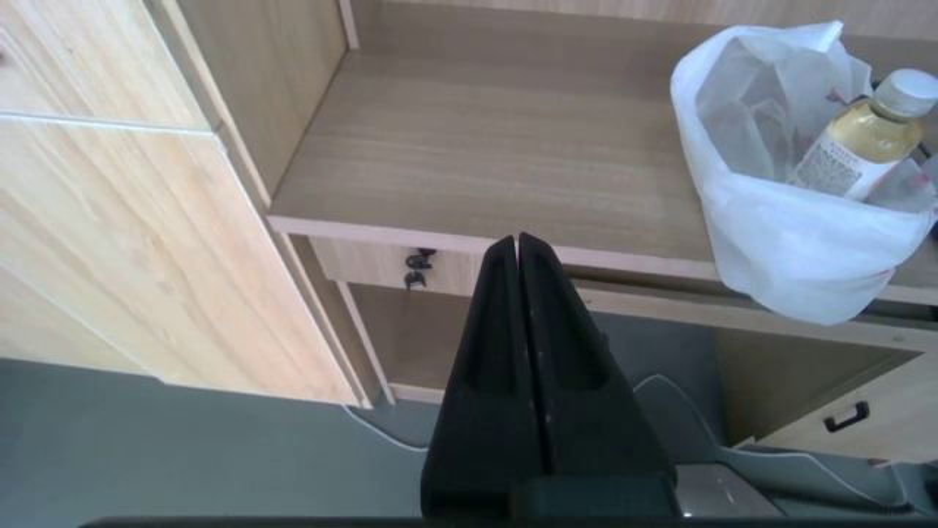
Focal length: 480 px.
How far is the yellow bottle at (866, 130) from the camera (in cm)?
41.0
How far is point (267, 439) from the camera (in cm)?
110.8
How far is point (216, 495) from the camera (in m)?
1.035
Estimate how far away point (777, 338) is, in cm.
96.0
